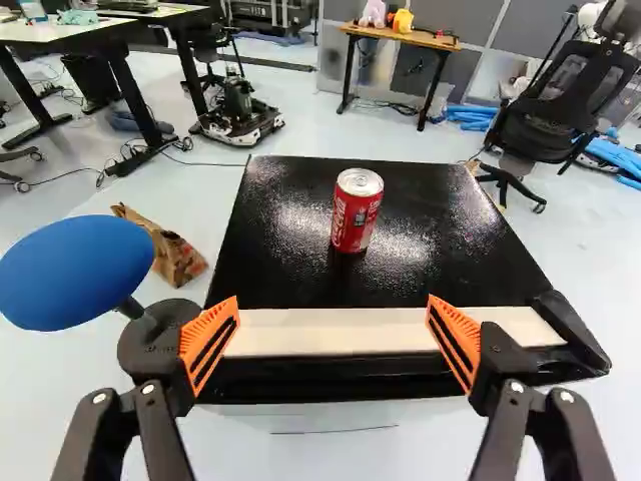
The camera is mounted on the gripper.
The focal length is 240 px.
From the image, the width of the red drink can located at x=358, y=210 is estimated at 5.3 cm.
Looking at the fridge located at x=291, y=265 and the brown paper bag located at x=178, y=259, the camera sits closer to the fridge.
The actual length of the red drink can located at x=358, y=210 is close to 11.5 cm.
